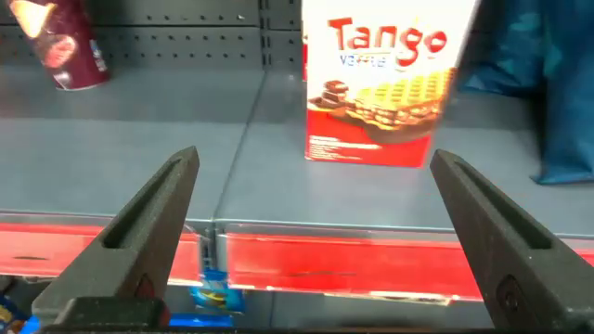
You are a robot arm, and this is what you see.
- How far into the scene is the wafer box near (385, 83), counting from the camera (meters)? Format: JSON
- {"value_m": 0.214}
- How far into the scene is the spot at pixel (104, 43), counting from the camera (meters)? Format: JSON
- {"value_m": 0.427}
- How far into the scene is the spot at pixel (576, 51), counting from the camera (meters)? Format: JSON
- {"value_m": 0.235}
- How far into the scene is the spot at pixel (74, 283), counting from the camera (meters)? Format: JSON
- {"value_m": 0.065}
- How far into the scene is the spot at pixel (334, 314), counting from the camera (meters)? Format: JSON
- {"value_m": 0.501}
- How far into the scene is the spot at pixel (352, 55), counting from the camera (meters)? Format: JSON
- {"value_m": 0.201}
